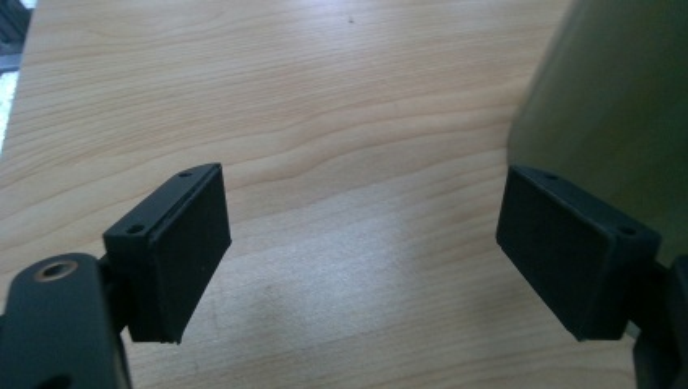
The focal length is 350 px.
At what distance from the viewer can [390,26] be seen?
0.207 m

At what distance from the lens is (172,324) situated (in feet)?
0.237

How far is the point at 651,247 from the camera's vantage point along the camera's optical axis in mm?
66

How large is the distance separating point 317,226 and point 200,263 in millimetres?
64

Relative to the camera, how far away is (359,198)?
14.9cm

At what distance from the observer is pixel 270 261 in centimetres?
13.4

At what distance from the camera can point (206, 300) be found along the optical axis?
0.127 meters

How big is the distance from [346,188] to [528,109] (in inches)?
3.41

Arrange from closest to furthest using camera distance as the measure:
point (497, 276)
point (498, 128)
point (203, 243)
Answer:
point (203, 243) < point (497, 276) < point (498, 128)

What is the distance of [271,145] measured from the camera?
161mm

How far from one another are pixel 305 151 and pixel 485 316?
3.92 inches

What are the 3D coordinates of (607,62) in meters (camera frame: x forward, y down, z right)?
(0.107, -0.040, 0.081)

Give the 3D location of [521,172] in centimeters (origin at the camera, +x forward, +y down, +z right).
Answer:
(9.2, -0.6, 4.7)

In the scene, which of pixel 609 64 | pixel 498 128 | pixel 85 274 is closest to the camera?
pixel 85 274

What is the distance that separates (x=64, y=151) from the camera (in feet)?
0.516

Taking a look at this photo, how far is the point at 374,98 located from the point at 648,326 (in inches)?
5.54

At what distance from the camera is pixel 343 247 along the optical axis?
0.138 metres

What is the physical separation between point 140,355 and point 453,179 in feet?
0.450

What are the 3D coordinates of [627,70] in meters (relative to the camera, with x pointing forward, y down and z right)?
(0.101, -0.036, 0.083)

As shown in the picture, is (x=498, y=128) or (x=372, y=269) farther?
(x=498, y=128)

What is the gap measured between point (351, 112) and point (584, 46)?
9.5 centimetres

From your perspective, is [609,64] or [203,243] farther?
[609,64]

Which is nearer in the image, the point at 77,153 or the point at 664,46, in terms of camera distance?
the point at 664,46
